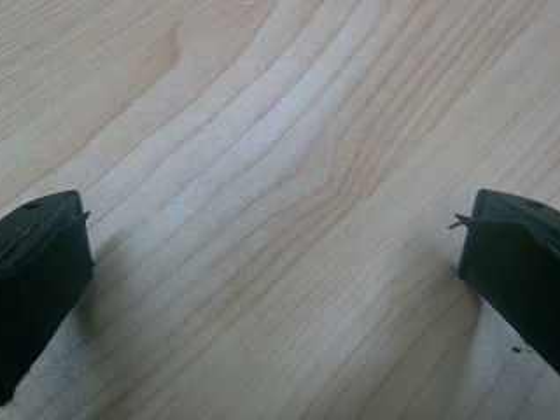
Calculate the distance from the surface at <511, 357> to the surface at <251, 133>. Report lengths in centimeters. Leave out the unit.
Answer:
8.7
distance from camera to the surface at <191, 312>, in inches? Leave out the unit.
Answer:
3.6
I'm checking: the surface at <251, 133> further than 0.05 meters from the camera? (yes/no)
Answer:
Yes
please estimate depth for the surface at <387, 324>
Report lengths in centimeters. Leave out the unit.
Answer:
9.4
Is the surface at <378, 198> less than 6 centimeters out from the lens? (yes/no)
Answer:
No
